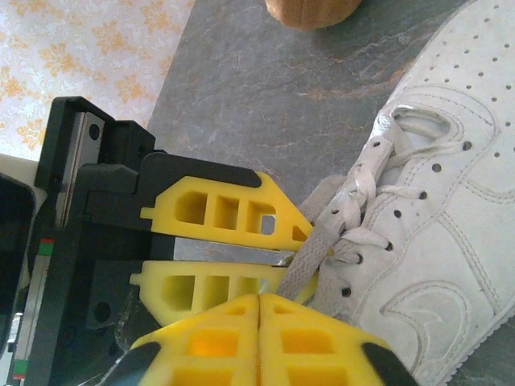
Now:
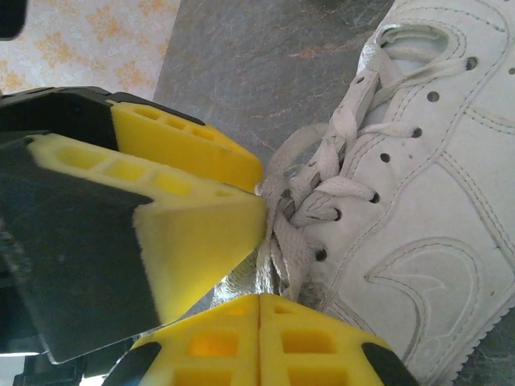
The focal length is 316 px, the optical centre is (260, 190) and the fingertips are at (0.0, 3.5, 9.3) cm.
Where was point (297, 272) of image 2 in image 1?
[329, 306]
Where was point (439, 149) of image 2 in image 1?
[440, 210]
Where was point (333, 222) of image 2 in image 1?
[356, 265]
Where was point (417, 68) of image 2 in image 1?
[425, 144]
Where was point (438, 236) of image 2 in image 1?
[437, 280]
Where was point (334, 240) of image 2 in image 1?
[357, 279]
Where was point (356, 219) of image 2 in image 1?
[374, 263]
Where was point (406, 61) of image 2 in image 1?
[415, 134]
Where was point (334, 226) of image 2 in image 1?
[357, 268]
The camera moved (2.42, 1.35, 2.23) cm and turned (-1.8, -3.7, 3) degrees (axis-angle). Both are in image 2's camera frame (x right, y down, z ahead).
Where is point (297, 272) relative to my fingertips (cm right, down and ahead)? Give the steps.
Match in image 1: (329, 306)
Lens distortion: small
Corrected for the turn = (329, 306) rotated by (1.8, 3.7, -3) degrees = (356, 292)
Parallax in x = 356 - 297 = 59 px
Pixels from centre = 356 - 260 = 96 px
Depth = (focal length * move right - pixels from centre * move ahead) / parallax = (316 * 2.42 - 96 * 2.23) / 59 = (764.72 - 214.08) / 59 = 550.64 / 59 = 9.3 cm
Right of the camera = (x - centre x) * depth / focal length = (297 - 260) * 9.3 / 316 = 1.1 cm
Down from the camera = (y - centre y) * depth / focal length = (272 - 190) * 9.3 / 316 = 2.4 cm
From the fingertips = (right, down, depth) - fingertips = (1.1, 2.4, 9.3) - (0.0, 3.5, 9.3) = (1.1, -1.1, 0.0) cm
Between the fingers? yes
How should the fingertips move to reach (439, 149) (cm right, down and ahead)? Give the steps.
Match in image 1: (440, 210)
Lens distortion: small
Corrected for the turn = (440, 210) rotated by (1.8, 3.7, -3) degrees = (468, 190)
Parallax in y = 190 - 149 = 41 px
Pixels from centre = 190 - 190 = 0 px
Depth = (focal length * move down - pixels from centre * move ahead) / parallax = (316 * 1.35 - 0 * 2.23) / 41 = (426.6 - 0) / 41 = 426.6 / 41 = 10.4 cm
Right of the camera = (x - centre x) * depth / focal length = (439 - 260) * 10.4 / 316 = 5.9 cm
Down from the camera = (y - centre y) * depth / focal length = (149 - 190) * 10.4 / 316 = -1.3 cm
From the fingertips = (right, down, depth) - fingertips = (5.9, -1.3, 10.4) - (0.0, 3.5, 9.3) = (5.9, -4.8, 1.1) cm
Between the fingers? no
